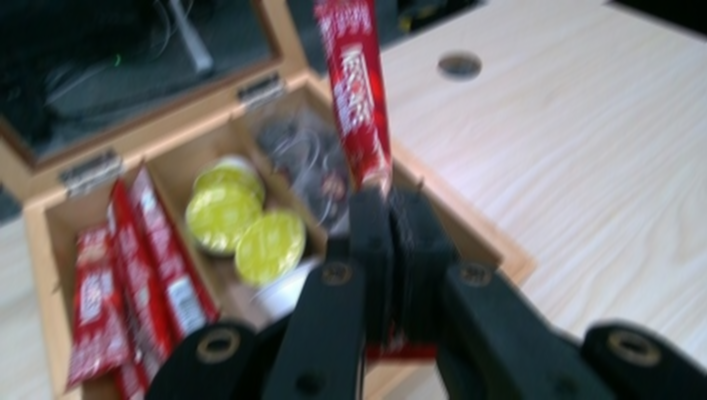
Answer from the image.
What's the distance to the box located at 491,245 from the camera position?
7.7 in
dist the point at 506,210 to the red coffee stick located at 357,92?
8.0 in
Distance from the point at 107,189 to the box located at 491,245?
10.1 in
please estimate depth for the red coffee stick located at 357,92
5.5 in
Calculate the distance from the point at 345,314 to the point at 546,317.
9.2 in
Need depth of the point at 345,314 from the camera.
2.4 in
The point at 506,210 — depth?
11.6 in
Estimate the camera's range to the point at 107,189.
10.0 in
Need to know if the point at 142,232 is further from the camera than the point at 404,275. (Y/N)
Y
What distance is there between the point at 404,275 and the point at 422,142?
11.0 in
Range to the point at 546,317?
9.6 in
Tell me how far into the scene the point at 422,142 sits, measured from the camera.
13.6 in
